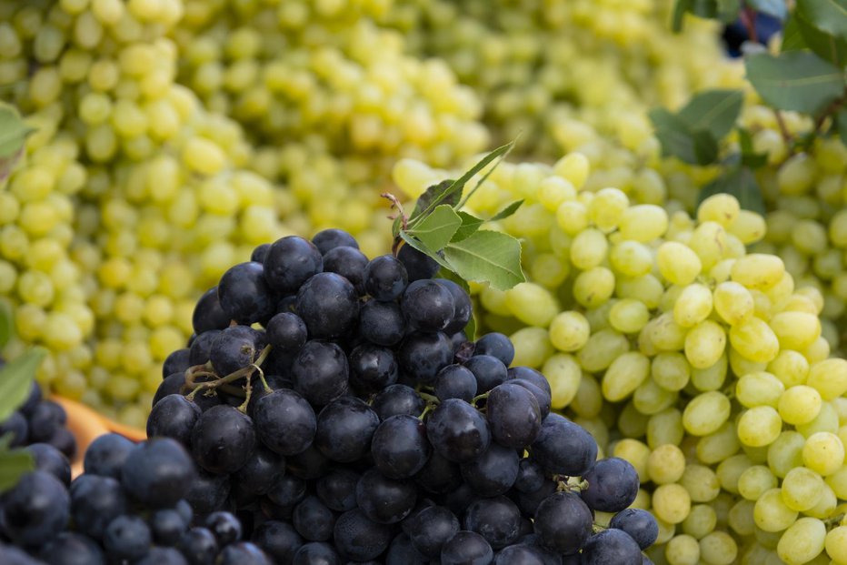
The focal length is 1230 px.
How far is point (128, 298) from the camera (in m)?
0.628
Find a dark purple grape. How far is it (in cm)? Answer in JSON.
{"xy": [223, 439], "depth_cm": 39.4}
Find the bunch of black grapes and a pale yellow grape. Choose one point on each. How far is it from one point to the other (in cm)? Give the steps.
Bunch of black grapes: pixel (380, 423), depth ≈ 41.1 cm
Pale yellow grape: pixel (532, 304), depth ≈ 51.2 cm
Difference across the image ≈ 7.0 cm
Depth difference = 51.2 - 41.1 = 10.1 cm
Straight-line distance = √(difference across the image² + depth difference²) = √(7.0² + 10.1²) = 12.3 cm
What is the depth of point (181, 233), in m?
0.637
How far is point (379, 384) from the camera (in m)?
0.420
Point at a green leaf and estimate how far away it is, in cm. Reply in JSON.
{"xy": [487, 258], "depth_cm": 44.0}
